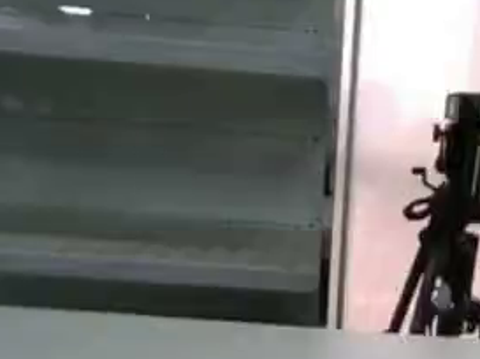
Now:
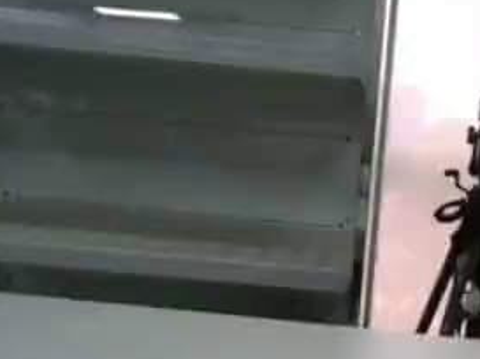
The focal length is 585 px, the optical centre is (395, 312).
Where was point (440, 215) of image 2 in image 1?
[409, 213]
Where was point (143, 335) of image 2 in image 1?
[103, 339]
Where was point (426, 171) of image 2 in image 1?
[393, 169]
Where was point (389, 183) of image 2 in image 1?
[357, 182]
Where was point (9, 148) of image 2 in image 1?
out of view
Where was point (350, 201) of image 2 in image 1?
[316, 201]
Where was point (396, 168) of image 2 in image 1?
[363, 166]
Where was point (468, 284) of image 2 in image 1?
[438, 281]
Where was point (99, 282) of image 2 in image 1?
[66, 288]
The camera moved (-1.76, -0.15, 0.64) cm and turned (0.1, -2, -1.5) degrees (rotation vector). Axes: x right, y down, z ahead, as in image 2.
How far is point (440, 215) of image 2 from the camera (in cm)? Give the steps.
In image 1: (409, 213)
Lens distortion: small
Corrected for the turn = (409, 213) rotated by (-0.1, 2, 1.5) degrees = (432, 215)
Disparity in x = 432 - 440 = -8 px, too small to triangulate
Depth by eye: about 132.0 cm
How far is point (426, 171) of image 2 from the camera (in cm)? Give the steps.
In image 1: (393, 169)
Lens distortion: small
Corrected for the turn = (393, 169) rotated by (-0.1, 2, 1.5) degrees = (417, 170)
Disparity in x = 417 - 426 = -9 px, too small to triangulate
Depth by eye: about 138.7 cm
